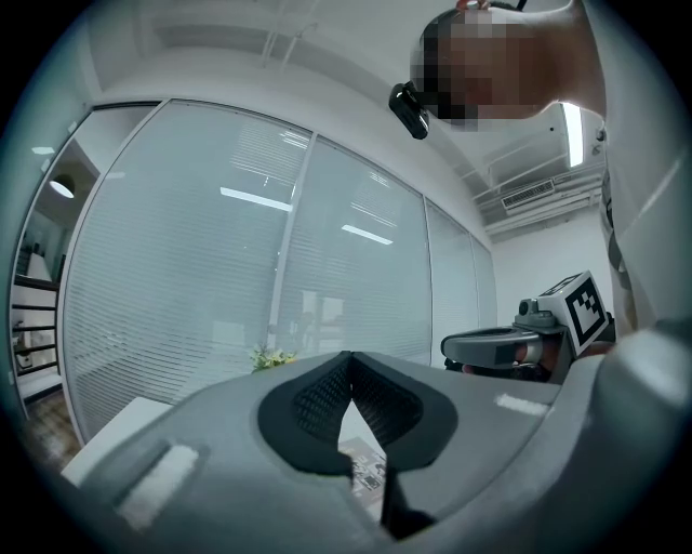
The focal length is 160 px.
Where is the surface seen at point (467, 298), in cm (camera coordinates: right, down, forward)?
(132.1, 25.8, 153.0)

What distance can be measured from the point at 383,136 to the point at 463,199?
1.65m

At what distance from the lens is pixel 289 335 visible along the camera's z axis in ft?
2.14

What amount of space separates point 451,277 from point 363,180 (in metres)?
1.17

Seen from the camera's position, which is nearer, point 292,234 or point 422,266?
point 292,234

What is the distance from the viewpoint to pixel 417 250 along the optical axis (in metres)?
1.18

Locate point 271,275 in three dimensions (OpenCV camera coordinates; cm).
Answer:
(-31.8, 0.4, 66.1)

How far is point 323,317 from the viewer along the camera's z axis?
2.432 ft

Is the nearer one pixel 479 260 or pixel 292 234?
pixel 292 234

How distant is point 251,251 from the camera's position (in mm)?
634

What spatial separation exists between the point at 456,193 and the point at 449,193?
1.150 ft

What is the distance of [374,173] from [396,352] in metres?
1.25

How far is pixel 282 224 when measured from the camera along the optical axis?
0.72 m

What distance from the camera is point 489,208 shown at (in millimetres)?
2402

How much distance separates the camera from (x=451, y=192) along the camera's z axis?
1.85m

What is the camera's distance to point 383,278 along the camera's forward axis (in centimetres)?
95.6

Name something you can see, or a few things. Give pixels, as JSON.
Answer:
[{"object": "grey book", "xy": [368, 473]}]

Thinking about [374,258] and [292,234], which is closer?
[292,234]
